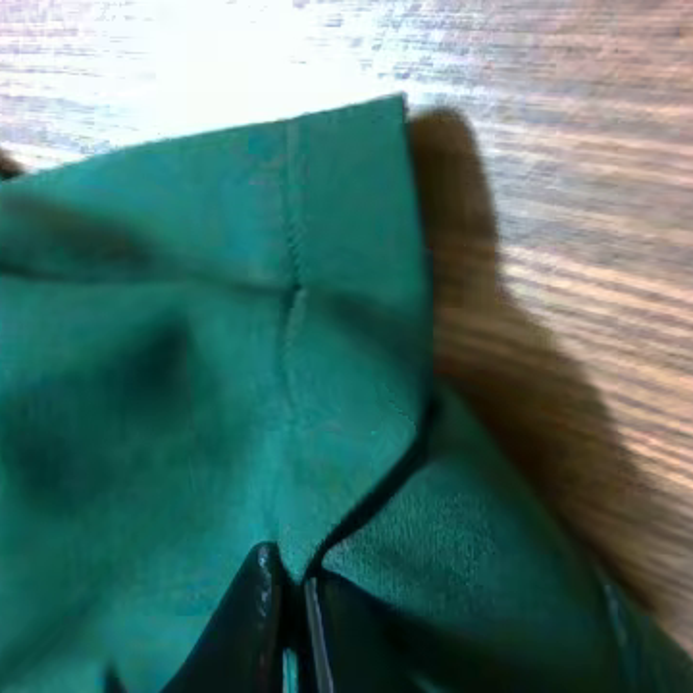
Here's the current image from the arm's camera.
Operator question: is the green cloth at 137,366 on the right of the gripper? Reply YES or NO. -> NO.
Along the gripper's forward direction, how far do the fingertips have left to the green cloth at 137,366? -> Close to 3.8 centimeters.
